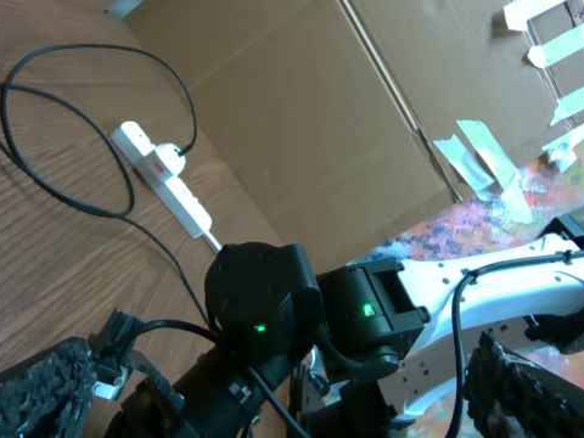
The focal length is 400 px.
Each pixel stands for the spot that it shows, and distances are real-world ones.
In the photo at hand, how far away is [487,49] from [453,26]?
9.5cm

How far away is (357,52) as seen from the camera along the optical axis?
2.947ft

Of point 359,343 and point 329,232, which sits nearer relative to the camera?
point 359,343

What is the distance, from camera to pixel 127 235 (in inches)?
19.25

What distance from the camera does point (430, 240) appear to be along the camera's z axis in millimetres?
1063

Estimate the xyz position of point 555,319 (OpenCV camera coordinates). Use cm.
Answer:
(25.9, 9.9, 38.7)

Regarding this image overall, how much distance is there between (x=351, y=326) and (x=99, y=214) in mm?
335

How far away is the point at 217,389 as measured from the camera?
0.871ft

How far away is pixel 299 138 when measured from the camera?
0.970m

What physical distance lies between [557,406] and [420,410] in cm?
45.4

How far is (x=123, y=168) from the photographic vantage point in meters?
0.561

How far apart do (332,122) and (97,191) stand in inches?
24.03

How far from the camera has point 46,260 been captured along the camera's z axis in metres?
0.363

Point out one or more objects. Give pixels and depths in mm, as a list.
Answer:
- cardboard wall (299, 110): 947 mm
- strip (181, 202): 613 mm

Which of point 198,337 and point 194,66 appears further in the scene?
point 194,66

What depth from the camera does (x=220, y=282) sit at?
24.8 cm

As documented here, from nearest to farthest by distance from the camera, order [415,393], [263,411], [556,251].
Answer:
1. [556,251]
2. [415,393]
3. [263,411]

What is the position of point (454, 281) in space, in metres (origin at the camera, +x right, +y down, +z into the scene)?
(0.133, 0.052, 0.325)
